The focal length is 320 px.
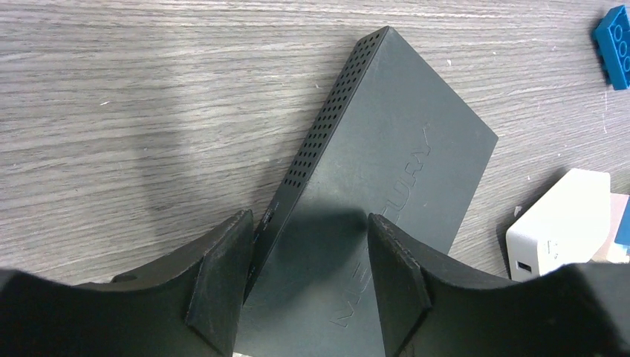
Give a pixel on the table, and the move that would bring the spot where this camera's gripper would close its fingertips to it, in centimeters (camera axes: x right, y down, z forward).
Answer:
[112,89], offset (-7.5, -5.3, -2.7)

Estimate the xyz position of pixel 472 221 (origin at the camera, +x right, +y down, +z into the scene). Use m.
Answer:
(0.111, 0.028, 0.224)

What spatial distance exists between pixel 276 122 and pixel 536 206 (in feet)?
0.712

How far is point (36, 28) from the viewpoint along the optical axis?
0.363 feet

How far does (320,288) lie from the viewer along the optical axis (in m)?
0.144

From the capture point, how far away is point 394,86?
0.151 metres

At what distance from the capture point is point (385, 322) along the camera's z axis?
0.360 feet

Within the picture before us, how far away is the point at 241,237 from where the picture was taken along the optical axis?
12.5cm

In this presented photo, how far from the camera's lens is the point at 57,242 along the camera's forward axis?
119mm

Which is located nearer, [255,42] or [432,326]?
[432,326]

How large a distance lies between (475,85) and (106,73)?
209 millimetres

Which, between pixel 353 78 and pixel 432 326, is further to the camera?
pixel 353 78

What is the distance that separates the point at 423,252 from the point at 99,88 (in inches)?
5.08

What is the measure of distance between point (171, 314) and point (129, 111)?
93mm

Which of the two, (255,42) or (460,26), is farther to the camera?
(460,26)

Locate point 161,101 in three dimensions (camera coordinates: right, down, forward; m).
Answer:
(-0.062, -0.032, 0.130)

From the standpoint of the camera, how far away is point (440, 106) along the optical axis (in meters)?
0.166

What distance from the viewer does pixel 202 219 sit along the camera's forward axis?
14.2cm
